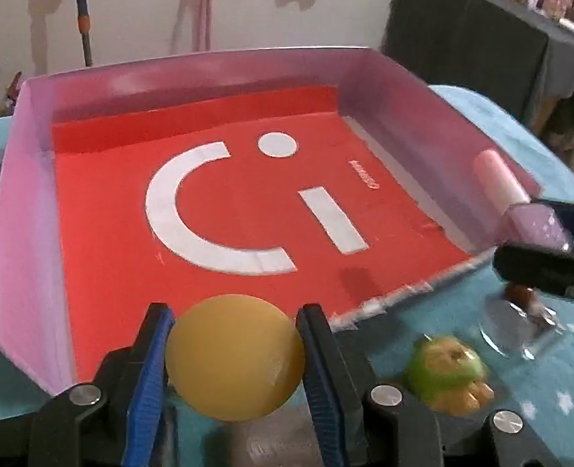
Query: Is the point at (203, 350) less than 30 centimeters from the camera? Answer yes or no.
Result: Yes.
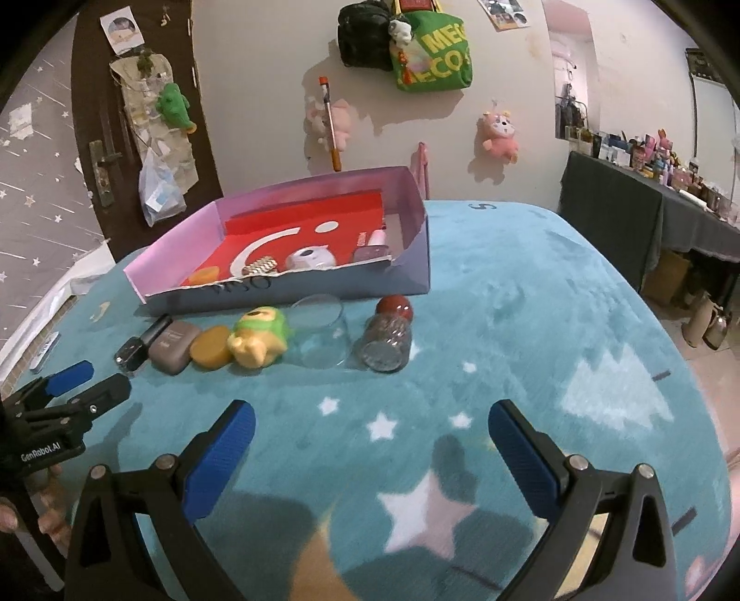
Query: Is the point at (291, 349) less than 10 centimeters from the camera? Answer yes or no.
Result: No.
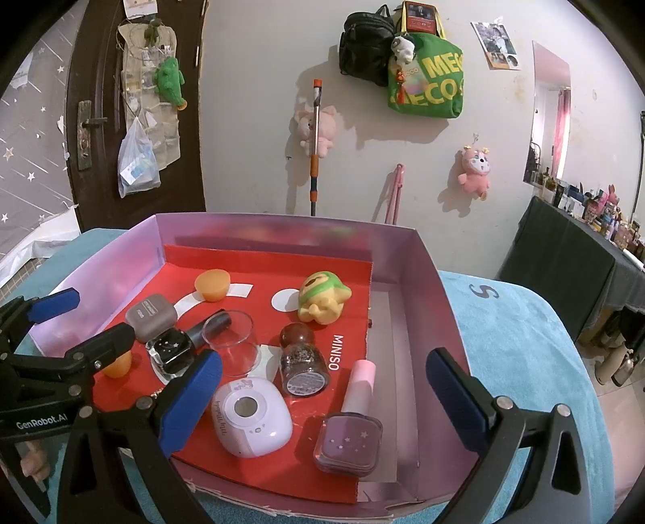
Query: Is the point at (351, 450) less than 18 centimeters from the camera? Answer yes or no.
Result: Yes.
